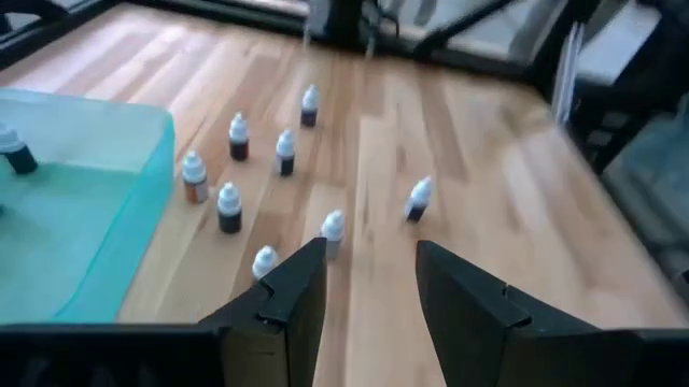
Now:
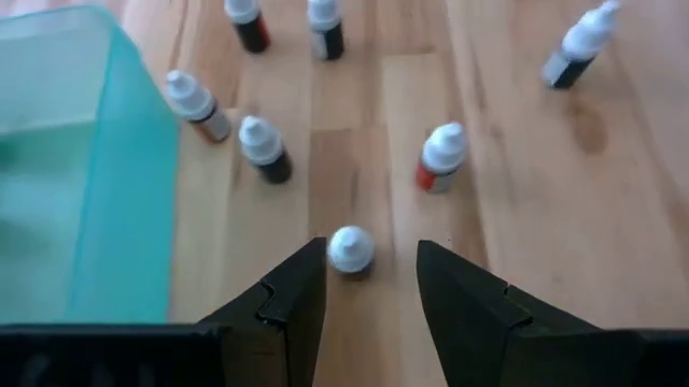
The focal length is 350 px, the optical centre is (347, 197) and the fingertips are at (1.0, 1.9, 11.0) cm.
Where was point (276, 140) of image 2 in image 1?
[239, 202]
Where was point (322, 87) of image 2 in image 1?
[272, 189]
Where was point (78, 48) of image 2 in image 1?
[141, 130]
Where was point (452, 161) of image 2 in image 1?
[336, 233]
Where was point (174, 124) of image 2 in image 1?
[171, 185]
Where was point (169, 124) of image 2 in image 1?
[169, 183]
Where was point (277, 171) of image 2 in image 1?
[232, 224]
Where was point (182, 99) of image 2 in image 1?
[188, 168]
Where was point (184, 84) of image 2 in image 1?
[194, 160]
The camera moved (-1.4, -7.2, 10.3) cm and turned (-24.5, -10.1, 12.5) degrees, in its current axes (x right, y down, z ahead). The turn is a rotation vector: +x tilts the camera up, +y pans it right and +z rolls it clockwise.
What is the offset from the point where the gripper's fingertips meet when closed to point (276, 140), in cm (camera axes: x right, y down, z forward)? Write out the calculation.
Match in image 1: (239, 202)
Lens distortion: small
With the camera's turn undone = (239, 202) rotated by (24.5, 10.1, -12.5) degrees = (285, 66)
Disparity in y = 66 − 140 = -74 px
Pixels from centre = 66 − 197 = -131 px
Depth = (focal length × move down − pixels from centre × move ahead) / disparity = (350 × (-7.2) − (-131) × 10.3) / (-74) = (-2520 − (-1349.3)) / (-74) = -1170.7 / (-74) = 15.8 cm
Right of the camera = (x − centre x) × depth / focal length = (276 − 347) × 15.8 / 350 = -3.2 cm
Down from the camera = (y − centre y) × depth / focal length = (140 − 197) × 15.8 / 350 = -2.6 cm
From the fingertips = (right, down, depth) − fingertips = (-3.2, -2.6, 15.8) − (1.0, 1.9, 11.0) = (-4.2, -4.5, 4.8) cm
Is that point where the fingertips would close? no
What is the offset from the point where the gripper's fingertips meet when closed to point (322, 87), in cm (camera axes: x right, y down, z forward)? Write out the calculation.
Match in image 1: (272, 189)
Lens distortion: small
With the camera's turn undone = (272, 189) rotated by (24.5, 10.1, -12.5) degrees = (314, 43)
Disparity in y = 43 − 87 = -44 px
Pixels from centre = 43 − 197 = -154 px
Depth = (focal length × move down − pixels from centre × move ahead) / disparity = (350 × (-7.2) − (-154) × 10.3) / (-44) = (-2520 − (-1586.2)) / (-44) = -933.8 / (-44) = 21.2 cm
Right of the camera = (x − centre x) × depth / focal length = (322 − 347) × 21.2 / 350 = -1.5 cm
Down from the camera = (y − centre y) × depth / focal length = (87 − 197) × 21.2 / 350 = -6.7 cm
From the fingertips = (right, down, depth) − fingertips = (-1.5, -6.7, 21.2) − (1.0, 1.9, 11.0) = (-2.5, -8.6, 10.2) cm
Is that point where the fingertips would close? no
